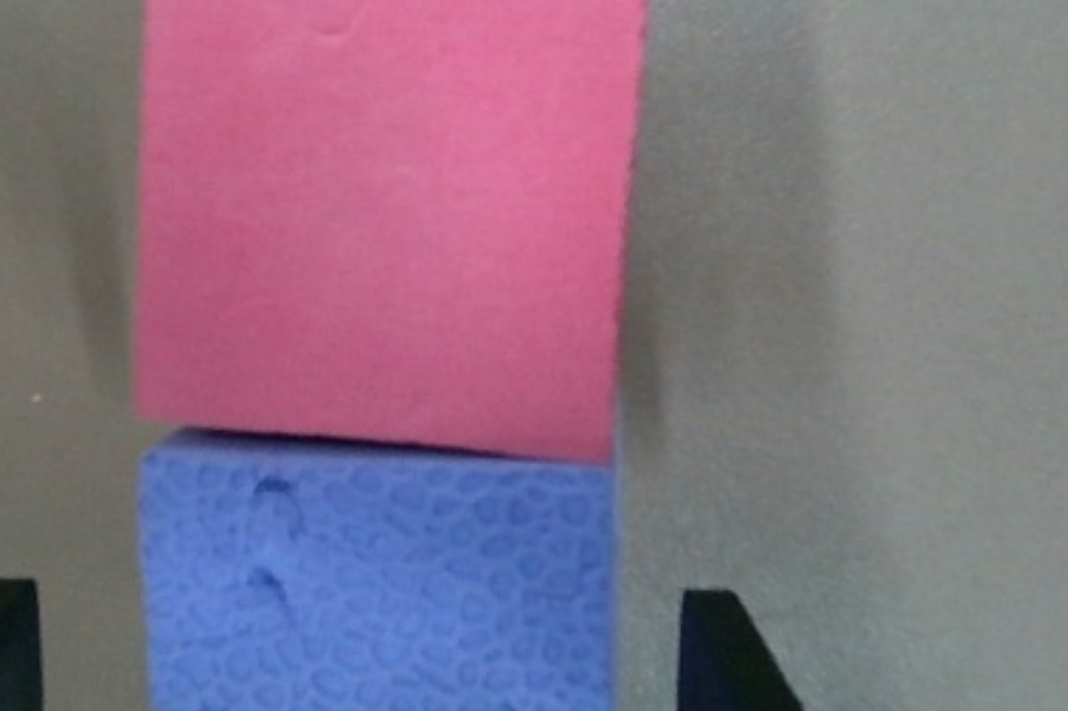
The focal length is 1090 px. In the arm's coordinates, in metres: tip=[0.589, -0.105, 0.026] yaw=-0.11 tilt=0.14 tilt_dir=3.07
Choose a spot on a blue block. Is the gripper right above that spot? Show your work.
Blue block: pixel (380, 622)
Going straight down, the gripper lands at: (362, 645)
Offset right in the picture ≈ 0.009 m
Offset up in the picture ≈ 0.017 m
Picture right, in the arm's axes = (cos(yaw), sin(yaw)) = (cos(-0.11), sin(-0.11)) = (0.994, -0.110)
Picture up, in the arm's axes = (-sin(yaw), cos(yaw)) = (0.110, 0.994)
Move = offset right · picture right + offset up · picture up = 0.009 · (0.994, -0.110) + 0.017 · (0.110, 0.994) = (0.011, 0.016) m
New position = tip + move = (0.589, -0.105) + (0.011, 0.016) = (0.600, -0.089) m
Distance to move = √(0.011² + 0.016²) = 0.019 m
Lined up (within 0.02 m)? 0.019 < 0.02, so yes
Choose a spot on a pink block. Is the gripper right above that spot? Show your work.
Pink block: pixel (386, 136)
Going straight down, the gripper lands at: (362, 645)
Offset right in the picture ≈ 0.012 m
Offset up in the picture ≈ 0.077 m
Picture right, in the arm's axes = (cos(yaw), sin(yaw)) = (cos(-0.11), sin(-0.11)) = (0.994, -0.110)
Picture up, in the arm's axes = (-sin(yaw), cos(yaw)) = (0.110, 0.994)
Move = offset right · picture right + offset up · picture up = 0.012 · (0.994, -0.110) + 0.077 · (0.110, 0.994) = (0.020, 0.075) m
New position = tip + move = (0.589, -0.105) + (0.020, 0.075) = (0.609, -0.030) m
Distance to move = √(0.020² + 0.075²) = 0.078 m
Lined up (within 0.02 m)? 0.078 ≥ 0.02, so no
